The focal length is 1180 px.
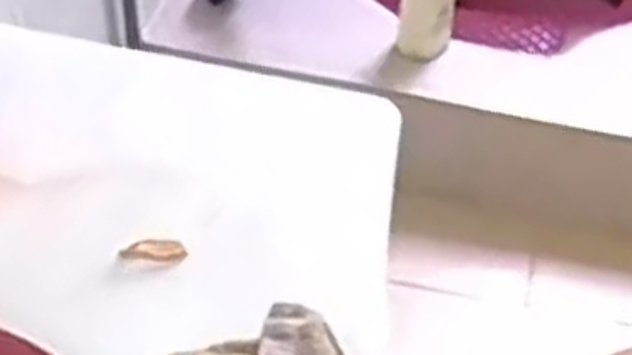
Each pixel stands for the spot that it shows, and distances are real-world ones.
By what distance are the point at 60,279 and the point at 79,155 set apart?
10.2 cm

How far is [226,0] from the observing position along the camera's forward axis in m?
1.800

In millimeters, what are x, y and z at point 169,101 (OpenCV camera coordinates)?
(-90, -47, 745)

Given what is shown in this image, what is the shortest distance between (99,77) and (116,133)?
0.057m

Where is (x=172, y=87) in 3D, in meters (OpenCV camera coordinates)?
(-0.089, -0.056, 0.755)

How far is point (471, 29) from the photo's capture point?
5.954 ft

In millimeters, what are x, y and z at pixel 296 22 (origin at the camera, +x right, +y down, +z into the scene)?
(-27, -230, 1791)

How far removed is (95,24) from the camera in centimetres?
153.8

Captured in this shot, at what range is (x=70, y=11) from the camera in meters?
1.470

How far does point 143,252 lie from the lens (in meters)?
0.642

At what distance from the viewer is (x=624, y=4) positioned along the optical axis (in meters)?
1.859

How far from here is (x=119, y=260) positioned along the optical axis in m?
0.640

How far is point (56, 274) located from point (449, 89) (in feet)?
3.801

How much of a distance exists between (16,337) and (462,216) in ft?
4.242

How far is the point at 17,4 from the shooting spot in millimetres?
1357

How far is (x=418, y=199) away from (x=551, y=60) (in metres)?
0.295

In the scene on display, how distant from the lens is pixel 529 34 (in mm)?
1817
